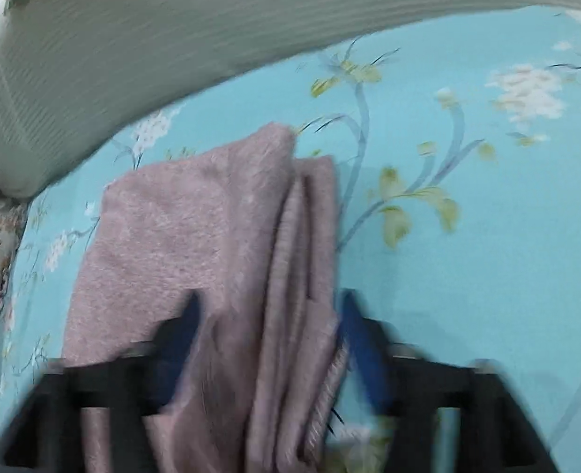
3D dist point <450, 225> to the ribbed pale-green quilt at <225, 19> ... 13.8 inches
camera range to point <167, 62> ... 12.8 inches
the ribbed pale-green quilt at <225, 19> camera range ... 11.4 inches
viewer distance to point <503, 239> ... 5.4 inches
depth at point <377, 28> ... 11.1 inches
